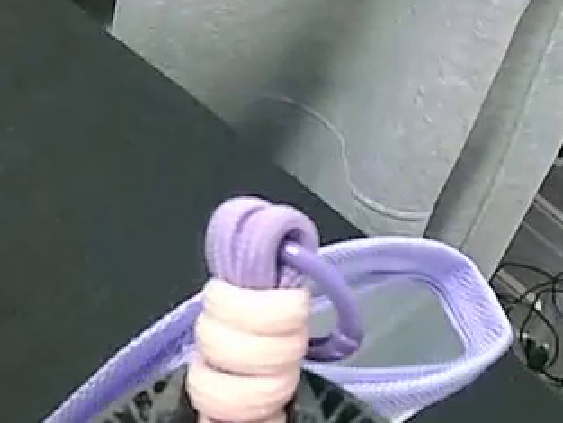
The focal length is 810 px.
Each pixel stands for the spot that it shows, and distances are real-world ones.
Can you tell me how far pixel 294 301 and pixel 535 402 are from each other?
1.171 ft

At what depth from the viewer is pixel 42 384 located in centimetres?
36.4

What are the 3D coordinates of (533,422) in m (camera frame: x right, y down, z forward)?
(0.134, 0.112, 0.429)

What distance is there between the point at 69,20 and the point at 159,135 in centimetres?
9.2

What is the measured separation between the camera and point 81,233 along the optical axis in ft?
1.348

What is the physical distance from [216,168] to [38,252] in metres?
0.111

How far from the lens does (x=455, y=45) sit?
0.550 m

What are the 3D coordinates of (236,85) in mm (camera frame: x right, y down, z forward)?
(-34, -96, 628)

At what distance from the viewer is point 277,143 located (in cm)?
65.0

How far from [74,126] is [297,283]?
350mm

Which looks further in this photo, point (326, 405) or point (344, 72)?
point (344, 72)

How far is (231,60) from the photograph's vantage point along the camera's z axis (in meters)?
0.612

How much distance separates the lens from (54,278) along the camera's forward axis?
0.393 m

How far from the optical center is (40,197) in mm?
415

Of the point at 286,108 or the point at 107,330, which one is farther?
the point at 286,108

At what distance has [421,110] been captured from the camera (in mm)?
578

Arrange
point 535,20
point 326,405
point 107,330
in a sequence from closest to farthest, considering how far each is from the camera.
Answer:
point 326,405 → point 107,330 → point 535,20

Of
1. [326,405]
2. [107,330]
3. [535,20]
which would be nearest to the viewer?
[326,405]

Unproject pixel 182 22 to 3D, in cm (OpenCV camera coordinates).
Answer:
(-7.1, -13.5, 59.3)

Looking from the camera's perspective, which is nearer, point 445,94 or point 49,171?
point 49,171

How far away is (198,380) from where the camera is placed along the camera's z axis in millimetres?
119

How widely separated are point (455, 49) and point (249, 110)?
17.3 centimetres

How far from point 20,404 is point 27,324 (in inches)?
1.49
